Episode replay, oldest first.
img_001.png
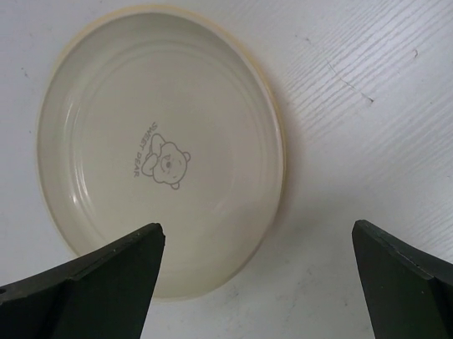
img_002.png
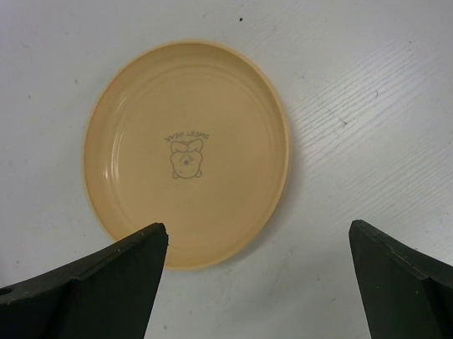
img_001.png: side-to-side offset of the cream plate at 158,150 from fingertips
Left 0.072 m

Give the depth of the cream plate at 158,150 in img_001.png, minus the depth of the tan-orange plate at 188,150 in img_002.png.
-0.069 m

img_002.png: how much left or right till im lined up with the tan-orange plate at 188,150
Left 0.067 m

